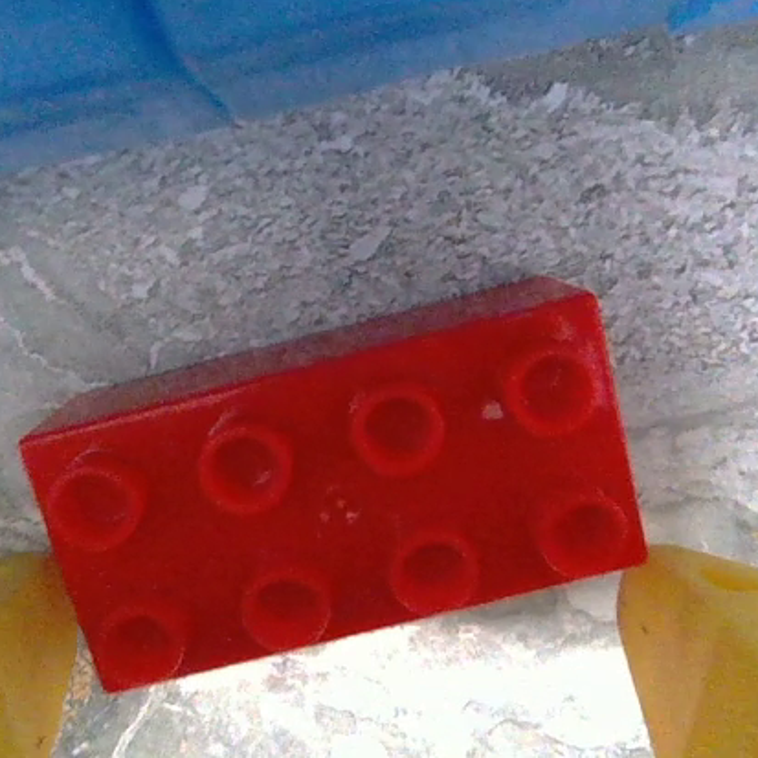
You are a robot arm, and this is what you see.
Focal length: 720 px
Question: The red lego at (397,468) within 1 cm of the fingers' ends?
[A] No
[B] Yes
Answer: A

